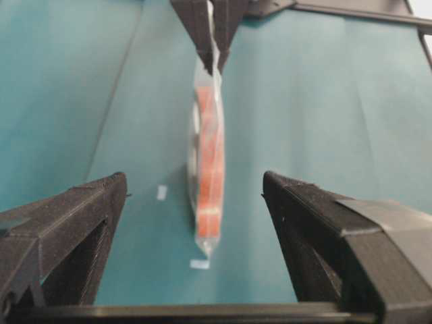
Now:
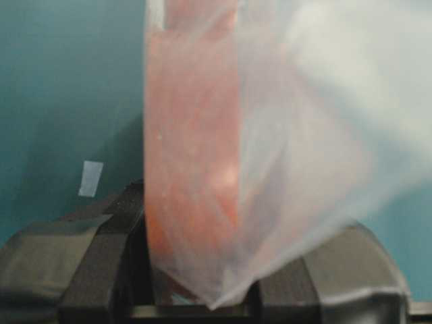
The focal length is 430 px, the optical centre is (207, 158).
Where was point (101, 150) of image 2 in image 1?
[166, 181]
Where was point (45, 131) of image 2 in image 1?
[142, 173]
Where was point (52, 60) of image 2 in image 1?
[144, 144]
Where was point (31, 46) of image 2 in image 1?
[134, 138]
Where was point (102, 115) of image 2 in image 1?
[166, 167]
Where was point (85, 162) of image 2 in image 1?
[160, 185]
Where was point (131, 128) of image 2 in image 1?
[179, 172]
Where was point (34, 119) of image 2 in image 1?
[137, 168]
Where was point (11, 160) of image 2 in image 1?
[129, 184]
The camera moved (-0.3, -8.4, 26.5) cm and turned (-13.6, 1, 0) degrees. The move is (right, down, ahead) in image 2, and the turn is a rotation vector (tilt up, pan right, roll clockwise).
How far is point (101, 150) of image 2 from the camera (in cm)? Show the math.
In image 1: (166, 181)
Lens distortion: small
Without the rotation = (166, 181) rotated by (13.6, -1, 0) degrees = (158, 78)
Disparity in y = 78 - 150 = -72 px
Pixels from centre = 78 - 158 = -80 px
Depth = (focal length * move down - pixels from centre * move ahead) / disparity = (430 * (-8.4) - (-80) * 26.5) / (-72) = (-3612 - (-2120)) / (-72) = -1492 / (-72) = 20.7 cm
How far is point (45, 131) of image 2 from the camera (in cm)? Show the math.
In image 1: (142, 173)
Lens distortion: small
Without the rotation = (142, 173) rotated by (13.6, -1, 0) degrees = (133, 70)
Disparity in x = 133 - 45 = 88 px
Pixels from centre = 133 - 207 = -74 px
Depth = (focal length * move right - pixels from centre * move ahead) / disparity = (430 * (-0.3) - (-74) * 26.5) / 88 = (-129 - (-1961)) / 88 = 1832 / 88 = 20.8 cm
